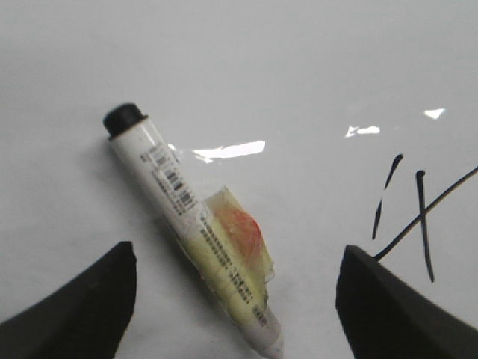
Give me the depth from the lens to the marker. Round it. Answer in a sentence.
From the viewpoint of this photo, the marker is 0.13 meters away.
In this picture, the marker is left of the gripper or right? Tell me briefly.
Measured against the claw, the marker lies left.
